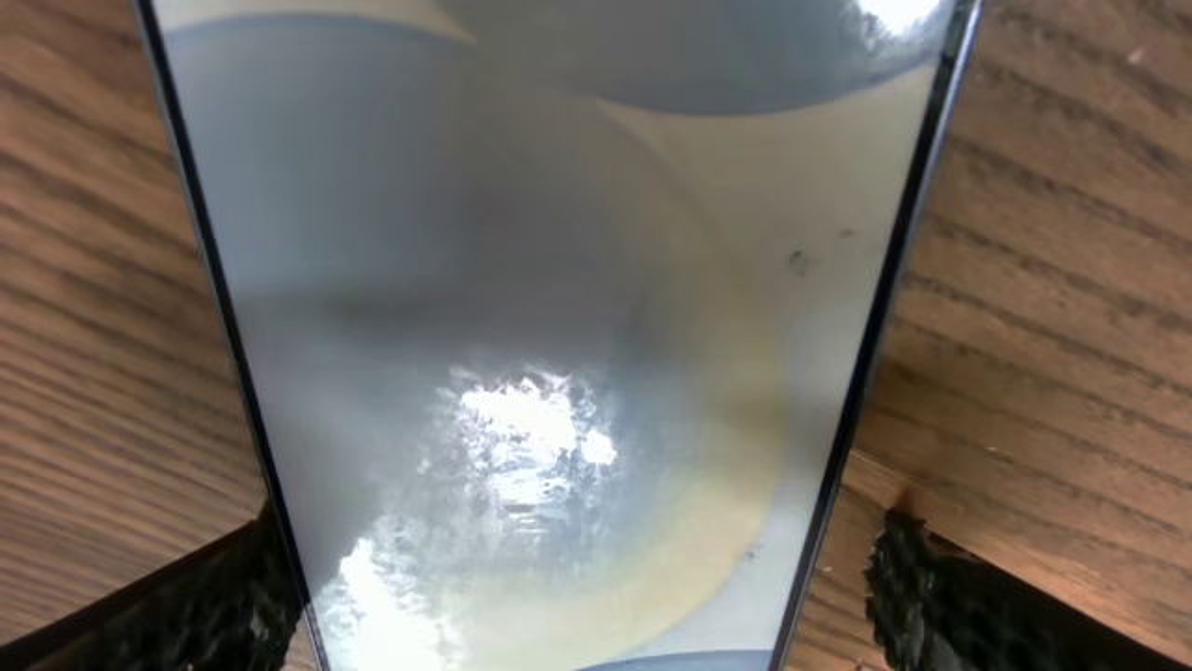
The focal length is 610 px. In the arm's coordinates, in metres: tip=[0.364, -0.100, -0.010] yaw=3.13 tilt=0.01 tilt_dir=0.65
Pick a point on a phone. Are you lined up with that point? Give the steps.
Phone: pixel (555, 205)
Spot straight below the gripper: (591, 550)
Error right in the image ≈ -0.005 m
Error up in the image ≈ 0.055 m
Image right, in the arm's axes = (cos(yaw), sin(yaw)) = (cos(3.13), sin(3.13)) = (-1.000, 0.012)
Image up, in the arm's axes = (-sin(yaw), cos(yaw)) = (-0.012, -1.000)
Move = error right * image right + error up * image up = -0.005 * (-1.000, 0.012) + 0.055 * (-0.012, -1.000) = (0.004, -0.055) m
Goal = tip + move = (0.364, -0.100) + (0.004, -0.055) = (0.368, -0.155) m
Distance to move = sqrt(0.004^2 + (-0.055)^2) = 0.055 m
Lined up (within 0.02 m)? 0.055 >= 0.02, so no
